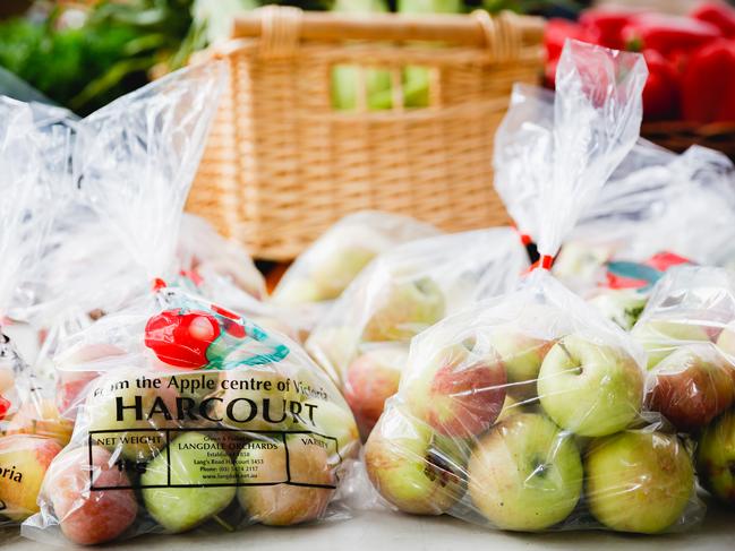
is the red apple at pixel <459, 390> thinner than 3 centimetres across
(Y/N) N.
Along its longest axis, how long is the wicker basket at pixel <358, 149>? No need to be exact. Looks like 36 centimetres.
How wide should I open the fingers to get around the bag of red apples at pixel <541, 367>? No need to be exact. Just about 19 centimetres.
Figure out the length of the bag of red apples at pixel <541, 367>. No need to be exact. 32 centimetres end to end.
The green apple at pixel <526, 473> width? No need to be exact. Maybe 7 centimetres.
How long do you think the basket handle at pixel <383, 28> is? No need to be exact. Around 30 centimetres, longest side.
Of the red bell pepper at pixel <668, 33> and the basket handle at pixel <383, 28>, which has the smaller depth? The basket handle is closer to the camera.
distance camera the red apple at pixel <459, 390>
No need to be exact. It's about 81 centimetres away.
